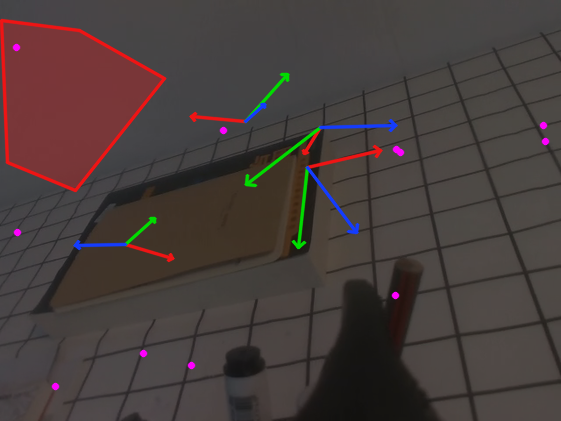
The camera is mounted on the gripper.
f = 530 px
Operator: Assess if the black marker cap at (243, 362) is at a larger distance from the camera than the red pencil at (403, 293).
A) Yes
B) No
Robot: A)
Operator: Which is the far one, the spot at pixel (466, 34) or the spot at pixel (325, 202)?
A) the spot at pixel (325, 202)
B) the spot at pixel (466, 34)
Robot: B)
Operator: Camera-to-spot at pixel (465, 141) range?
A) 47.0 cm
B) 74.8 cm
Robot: A)
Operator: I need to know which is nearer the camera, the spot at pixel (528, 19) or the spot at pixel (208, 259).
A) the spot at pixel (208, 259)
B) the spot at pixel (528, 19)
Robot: A)
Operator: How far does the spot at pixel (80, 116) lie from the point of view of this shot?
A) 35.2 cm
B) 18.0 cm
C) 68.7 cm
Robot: C)
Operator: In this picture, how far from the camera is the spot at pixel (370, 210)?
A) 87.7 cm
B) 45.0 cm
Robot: B)
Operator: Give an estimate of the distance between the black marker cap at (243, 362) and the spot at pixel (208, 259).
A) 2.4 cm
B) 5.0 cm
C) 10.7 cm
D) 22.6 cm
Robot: D)
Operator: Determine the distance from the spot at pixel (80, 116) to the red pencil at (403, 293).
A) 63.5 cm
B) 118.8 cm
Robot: A)
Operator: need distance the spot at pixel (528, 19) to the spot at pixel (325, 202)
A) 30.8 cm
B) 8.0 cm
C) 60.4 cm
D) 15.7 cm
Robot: A)
